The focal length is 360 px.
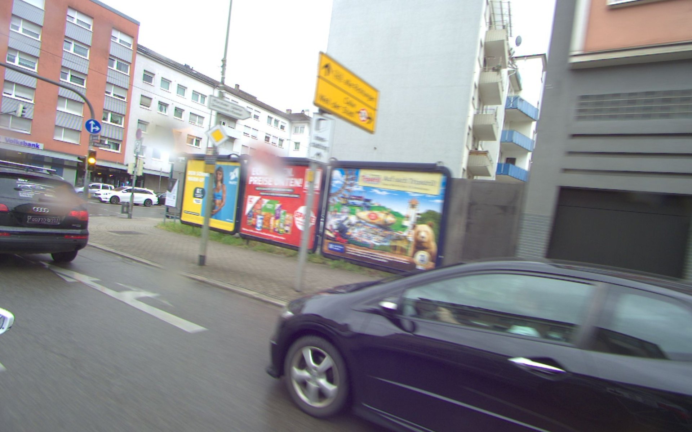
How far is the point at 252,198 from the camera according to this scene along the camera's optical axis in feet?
42.1

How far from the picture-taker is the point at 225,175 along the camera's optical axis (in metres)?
13.7

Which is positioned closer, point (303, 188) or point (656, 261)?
point (656, 261)

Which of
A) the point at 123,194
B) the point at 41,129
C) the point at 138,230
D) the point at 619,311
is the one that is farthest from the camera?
the point at 41,129

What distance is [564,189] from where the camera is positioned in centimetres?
767

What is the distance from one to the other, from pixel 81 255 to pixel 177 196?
9.11 metres

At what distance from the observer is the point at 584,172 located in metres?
7.33

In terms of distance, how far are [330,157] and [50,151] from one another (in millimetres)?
39464

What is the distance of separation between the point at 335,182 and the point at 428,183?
2.96 m

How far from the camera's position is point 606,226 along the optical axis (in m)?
7.31

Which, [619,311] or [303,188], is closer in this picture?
[619,311]

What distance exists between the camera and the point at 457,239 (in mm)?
8724

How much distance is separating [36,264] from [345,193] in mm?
7135

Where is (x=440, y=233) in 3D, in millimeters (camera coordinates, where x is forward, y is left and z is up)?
(8775, -2300, -181)

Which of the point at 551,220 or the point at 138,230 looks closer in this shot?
the point at 551,220

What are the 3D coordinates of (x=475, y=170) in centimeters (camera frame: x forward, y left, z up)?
(2595, -932, 390)

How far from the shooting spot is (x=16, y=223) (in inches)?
223

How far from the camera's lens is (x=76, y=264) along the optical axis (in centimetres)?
685

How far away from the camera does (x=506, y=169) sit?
30682mm

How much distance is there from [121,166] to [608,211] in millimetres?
43668

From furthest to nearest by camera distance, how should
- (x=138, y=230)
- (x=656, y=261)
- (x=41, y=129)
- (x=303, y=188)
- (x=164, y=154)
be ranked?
(x=164, y=154) → (x=41, y=129) → (x=138, y=230) → (x=303, y=188) → (x=656, y=261)

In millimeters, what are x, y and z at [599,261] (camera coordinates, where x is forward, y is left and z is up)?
(7357, -5206, -707)

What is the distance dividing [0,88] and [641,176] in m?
44.2
